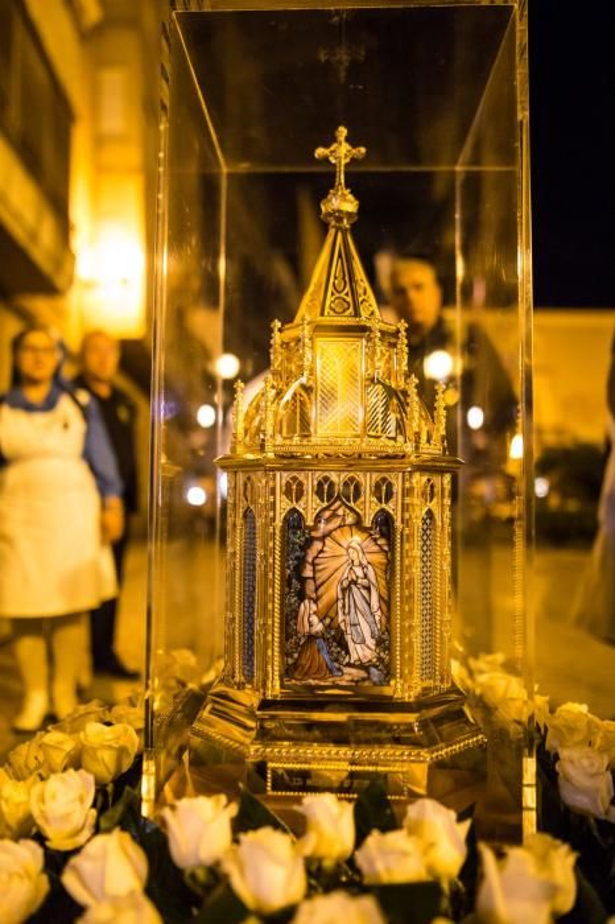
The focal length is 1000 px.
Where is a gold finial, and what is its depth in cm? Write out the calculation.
Position in the image: (339, 194)
Opposite edges: (339, 226), (341, 126)
Size in the image = √((341 − 339)² + (226 − 126)²) = 100 px
Real size ≈ 12.0 cm
Distance = focal length × real size ÷ size in the image = 1000 × 12.0 ÷ 100 = 120.0 cm
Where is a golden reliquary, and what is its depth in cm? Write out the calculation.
Position in the image: (338, 555)
Opposite edges: (333, 787), (343, 132)
Size in the image = √((343 − 333)² + (787 − 132)²) = 655 px
Real size ≈ 72.8 cm
Distance = focal length × real size ÷ size in the image = 1000 × 72.8 ÷ 655 = 111.1 cm
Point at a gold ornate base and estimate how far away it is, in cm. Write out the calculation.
Position in the image: (335, 743)
Opposite edges: (190, 741), (483, 746)
Size in the image = √((483 − 190)² + (746 − 741)²) = 293 px
Real size ≈ 31.6 cm
Distance = focal length × real size ÷ size in the image = 1000 × 31.6 ÷ 293 = 107.8 cm
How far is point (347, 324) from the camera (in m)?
1.142
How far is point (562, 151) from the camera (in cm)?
157.5
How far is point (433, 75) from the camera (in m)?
1.314
